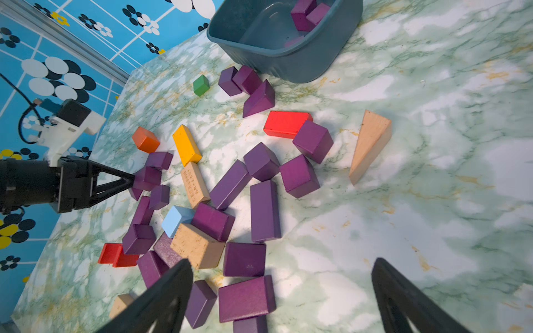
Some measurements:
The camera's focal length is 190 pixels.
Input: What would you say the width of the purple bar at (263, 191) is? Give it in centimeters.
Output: 3.1 centimeters
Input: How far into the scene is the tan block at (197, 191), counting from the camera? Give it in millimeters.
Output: 262 millimeters
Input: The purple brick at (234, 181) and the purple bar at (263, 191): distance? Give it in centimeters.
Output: 4.9 centimeters
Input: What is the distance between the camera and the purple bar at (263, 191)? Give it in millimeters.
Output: 213 millimeters
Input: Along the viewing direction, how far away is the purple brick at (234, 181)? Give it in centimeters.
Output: 23.9 centimeters
